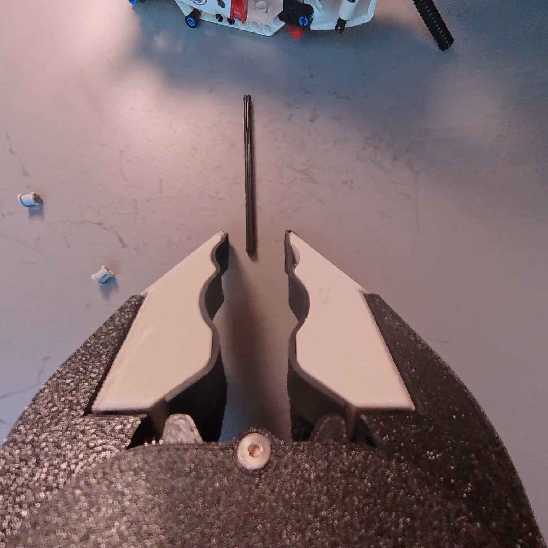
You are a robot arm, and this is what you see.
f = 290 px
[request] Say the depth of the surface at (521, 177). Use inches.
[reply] Roughly 6in.
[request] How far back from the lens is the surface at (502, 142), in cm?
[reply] Approximately 17cm.
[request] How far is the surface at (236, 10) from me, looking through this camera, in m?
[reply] Roughly 0.16m from the viewpoint.
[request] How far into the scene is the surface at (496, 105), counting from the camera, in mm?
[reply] The camera is 170mm from the surface at (496, 105).
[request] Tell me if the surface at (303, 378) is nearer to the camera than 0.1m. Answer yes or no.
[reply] yes
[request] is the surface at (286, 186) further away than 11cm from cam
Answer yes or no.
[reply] yes
